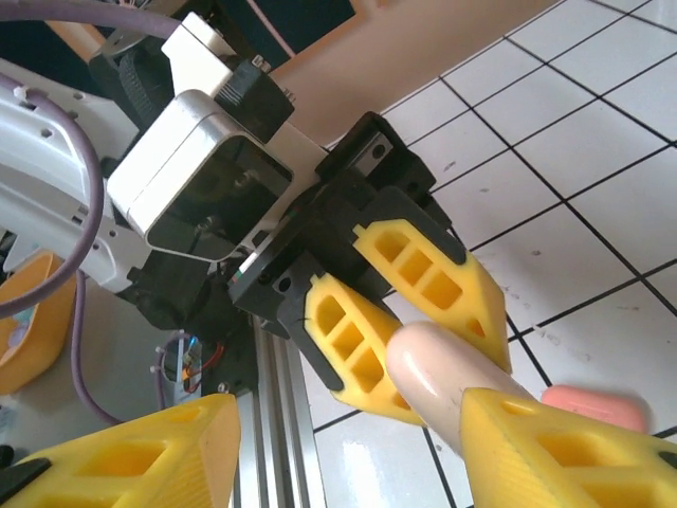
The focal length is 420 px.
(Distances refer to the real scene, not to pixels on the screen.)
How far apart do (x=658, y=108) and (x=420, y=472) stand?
1.305ft

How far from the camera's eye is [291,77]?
24.95 inches

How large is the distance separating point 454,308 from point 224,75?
0.099 m

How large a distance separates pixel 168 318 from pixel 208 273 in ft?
0.205

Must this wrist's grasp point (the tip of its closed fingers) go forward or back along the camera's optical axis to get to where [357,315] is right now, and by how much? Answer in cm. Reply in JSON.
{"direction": "forward", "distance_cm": 4.8}

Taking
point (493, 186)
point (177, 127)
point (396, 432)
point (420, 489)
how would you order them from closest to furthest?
point (177, 127)
point (420, 489)
point (396, 432)
point (493, 186)

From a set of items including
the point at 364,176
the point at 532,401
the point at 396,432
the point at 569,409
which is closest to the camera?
the point at 532,401

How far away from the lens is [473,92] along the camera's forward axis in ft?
1.781

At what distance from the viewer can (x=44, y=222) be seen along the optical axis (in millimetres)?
338

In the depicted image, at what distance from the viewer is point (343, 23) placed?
0.598m

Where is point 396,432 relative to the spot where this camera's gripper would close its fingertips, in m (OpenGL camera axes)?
(0.046, -0.109, -0.250)

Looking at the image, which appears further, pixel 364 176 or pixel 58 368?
pixel 58 368

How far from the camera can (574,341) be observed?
1.034 ft

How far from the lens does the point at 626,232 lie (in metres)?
0.343

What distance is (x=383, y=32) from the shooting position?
61.6cm

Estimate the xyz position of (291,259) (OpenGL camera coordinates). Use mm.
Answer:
(-19, -1, -166)

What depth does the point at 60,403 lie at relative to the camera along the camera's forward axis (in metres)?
0.591

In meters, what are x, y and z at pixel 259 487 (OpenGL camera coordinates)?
(-0.071, -0.207, -0.375)

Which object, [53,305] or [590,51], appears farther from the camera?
[53,305]

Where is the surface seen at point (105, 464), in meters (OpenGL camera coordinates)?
(-0.038, -0.034, -0.068)

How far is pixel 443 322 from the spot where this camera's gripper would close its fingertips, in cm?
5.1

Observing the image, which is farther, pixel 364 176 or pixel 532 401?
pixel 364 176

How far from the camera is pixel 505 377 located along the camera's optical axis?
0.350ft

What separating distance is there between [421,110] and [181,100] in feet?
1.694

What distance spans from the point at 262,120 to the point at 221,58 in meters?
0.022

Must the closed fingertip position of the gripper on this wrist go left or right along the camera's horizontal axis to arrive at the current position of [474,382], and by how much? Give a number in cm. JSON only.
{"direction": "right", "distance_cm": 3.1}

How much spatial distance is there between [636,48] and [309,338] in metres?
0.518
